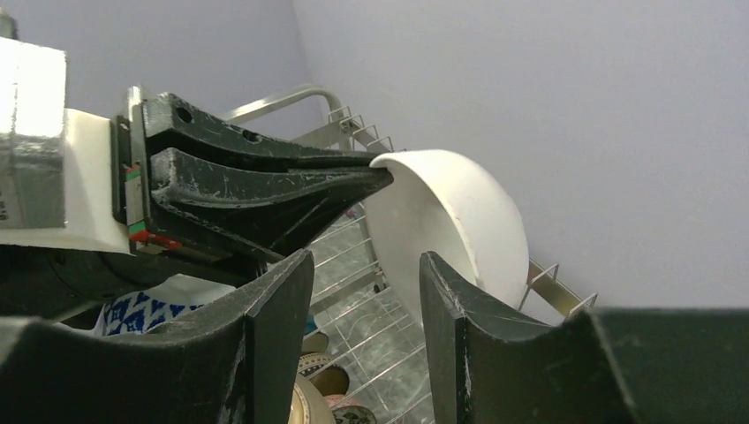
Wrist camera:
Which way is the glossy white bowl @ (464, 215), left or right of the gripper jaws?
Right, as far as I can tell.
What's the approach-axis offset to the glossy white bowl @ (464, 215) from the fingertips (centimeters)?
1.9 cm.
